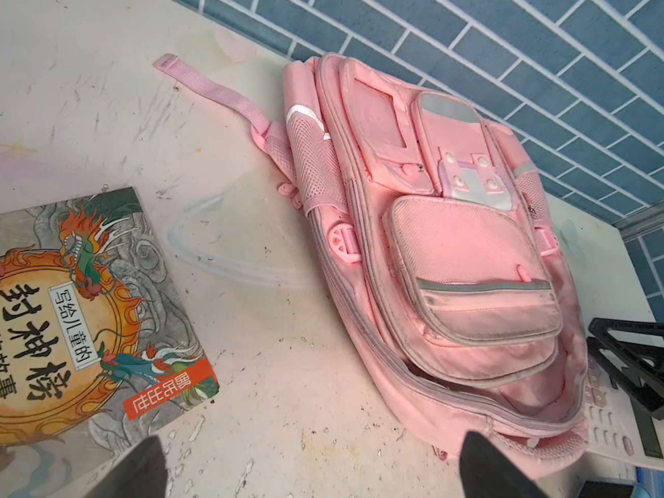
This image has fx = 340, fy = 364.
If this photo were cut into a left photo and a right photo, which one, left or right, would the book at 16,351 mostly be missing from?
Answer: Right
Would shifting the gripper to the left, as the camera sees it, shrink its sideways misalignment with the book at 16,351?
Answer: Yes
